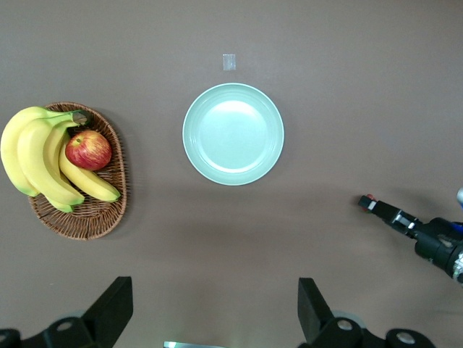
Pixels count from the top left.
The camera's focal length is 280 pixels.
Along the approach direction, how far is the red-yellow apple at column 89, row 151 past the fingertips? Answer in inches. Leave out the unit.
13.7
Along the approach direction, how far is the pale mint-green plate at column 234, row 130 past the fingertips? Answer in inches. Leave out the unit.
16.3
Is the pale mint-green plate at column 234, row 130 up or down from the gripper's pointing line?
up
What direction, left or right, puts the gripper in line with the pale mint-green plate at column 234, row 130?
right
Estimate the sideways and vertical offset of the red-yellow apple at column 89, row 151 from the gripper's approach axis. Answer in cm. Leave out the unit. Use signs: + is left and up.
(+25.2, +7.8)
